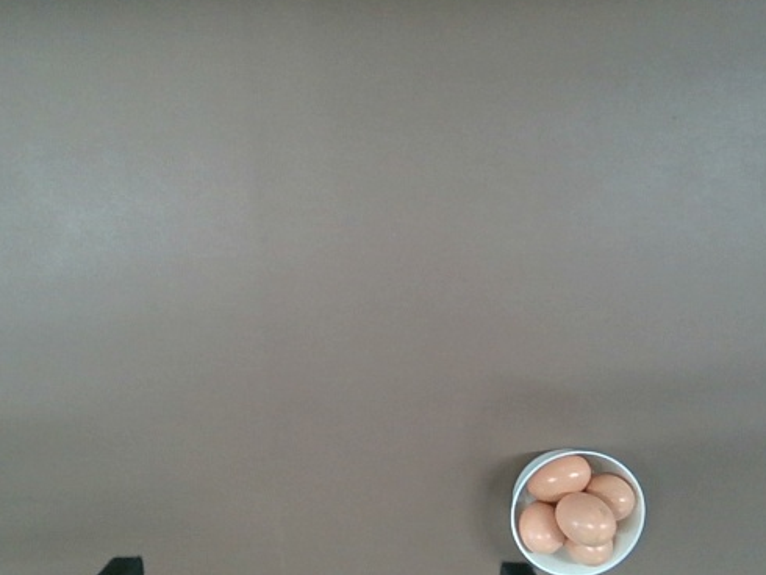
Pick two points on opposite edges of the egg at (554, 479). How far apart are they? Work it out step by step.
Physical span: about 5.7 cm
Edge pixels: (529, 489), (589, 467)
Apparent span = sqrt((589 - 529)^2 + (489 - 467)^2) = 64 px
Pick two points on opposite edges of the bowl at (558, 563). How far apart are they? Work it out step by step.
Physical span: about 11.8 cm
Edge pixels: (510, 513), (644, 513)
Apparent span = 644 - 510 = 134 px
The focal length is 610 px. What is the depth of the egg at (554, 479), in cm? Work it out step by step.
Distance = focal length * physical span / apparent span = 610 * 5.7 / 64 = 54.3 cm
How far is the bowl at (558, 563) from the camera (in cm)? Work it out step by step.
Distance = focal length * physical span / apparent span = 610 * 11.8 / 134 = 53.7 cm
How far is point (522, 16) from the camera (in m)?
0.519
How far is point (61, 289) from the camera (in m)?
0.562
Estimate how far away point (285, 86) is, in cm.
53.2
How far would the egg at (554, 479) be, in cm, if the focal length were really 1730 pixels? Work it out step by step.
Distance = focal length * physical span / apparent span = 1730 * 5.7 / 64 = 154.1 cm
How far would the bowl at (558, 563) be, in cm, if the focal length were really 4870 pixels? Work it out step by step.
Distance = focal length * physical span / apparent span = 4870 * 11.8 / 134 = 428.9 cm
